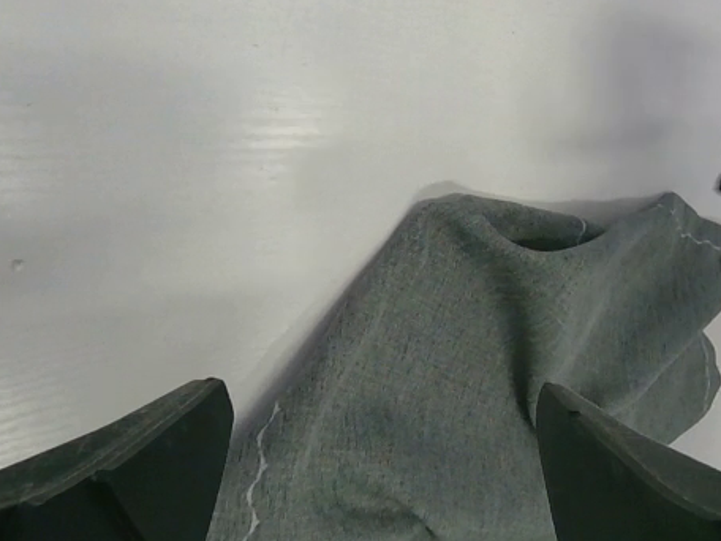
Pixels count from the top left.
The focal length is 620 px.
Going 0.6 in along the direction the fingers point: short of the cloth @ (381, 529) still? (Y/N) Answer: Y
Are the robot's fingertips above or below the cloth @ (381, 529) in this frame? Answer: above
